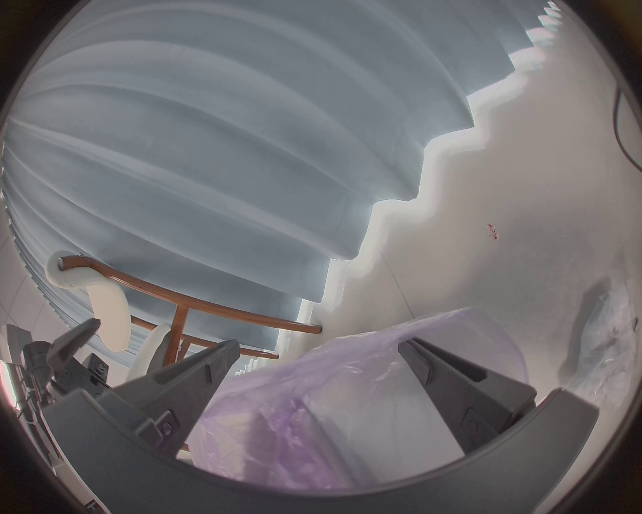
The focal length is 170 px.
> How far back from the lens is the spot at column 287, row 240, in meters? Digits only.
0.462
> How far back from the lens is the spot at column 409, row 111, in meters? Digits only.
0.279
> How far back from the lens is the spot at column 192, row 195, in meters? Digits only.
0.328
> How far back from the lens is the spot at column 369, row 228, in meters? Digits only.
0.456
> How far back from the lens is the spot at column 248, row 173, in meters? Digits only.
0.300
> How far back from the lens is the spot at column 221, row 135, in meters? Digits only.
0.268
